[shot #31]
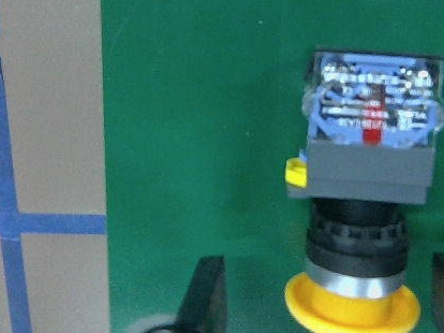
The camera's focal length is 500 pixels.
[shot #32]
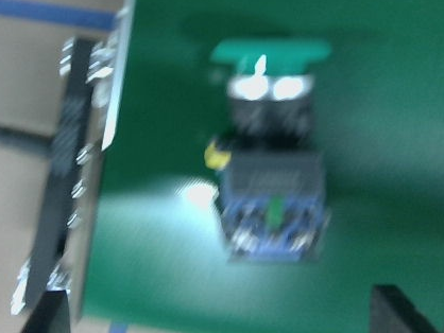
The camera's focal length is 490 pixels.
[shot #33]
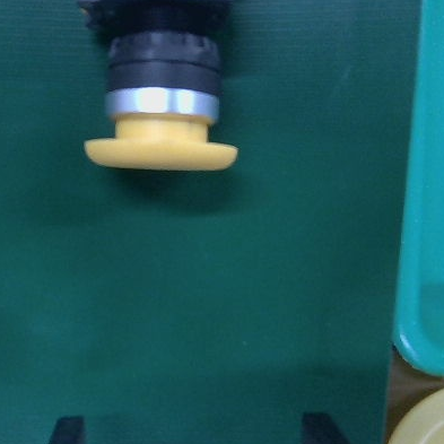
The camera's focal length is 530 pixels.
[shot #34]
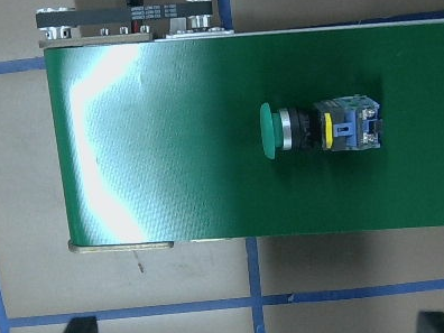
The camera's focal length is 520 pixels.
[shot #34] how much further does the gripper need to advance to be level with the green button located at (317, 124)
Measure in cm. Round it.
19 centimeters or so.

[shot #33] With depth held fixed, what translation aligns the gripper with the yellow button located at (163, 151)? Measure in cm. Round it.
1 centimeter left and 8 centimeters up should do it.

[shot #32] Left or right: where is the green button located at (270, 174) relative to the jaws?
For the green button located at (270, 174), it's right.

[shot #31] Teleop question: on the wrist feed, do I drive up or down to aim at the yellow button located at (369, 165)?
The gripper should go up.

